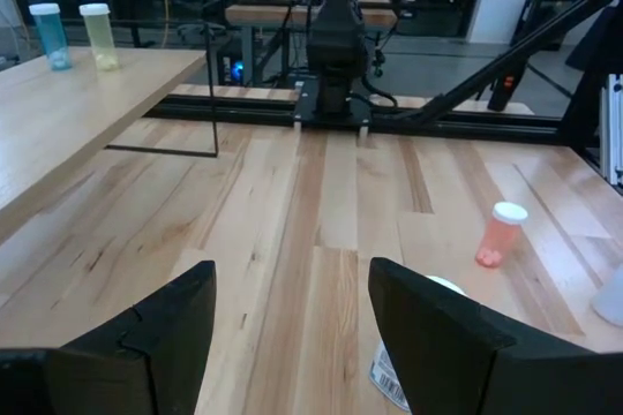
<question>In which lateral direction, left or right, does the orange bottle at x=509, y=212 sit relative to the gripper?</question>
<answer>Right.</answer>
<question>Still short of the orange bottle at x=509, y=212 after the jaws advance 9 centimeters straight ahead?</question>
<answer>Yes.</answer>
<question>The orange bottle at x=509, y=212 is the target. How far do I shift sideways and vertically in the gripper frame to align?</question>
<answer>21.3 centimeters to the right, 5.8 centimeters down.</answer>
